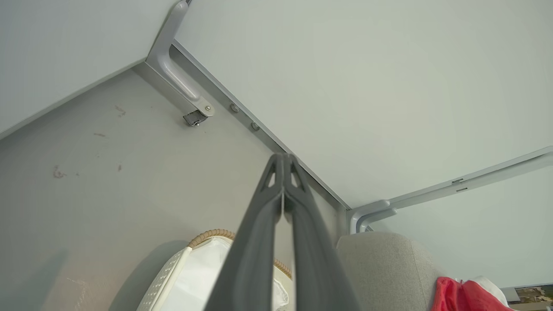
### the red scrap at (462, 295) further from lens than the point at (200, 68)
no

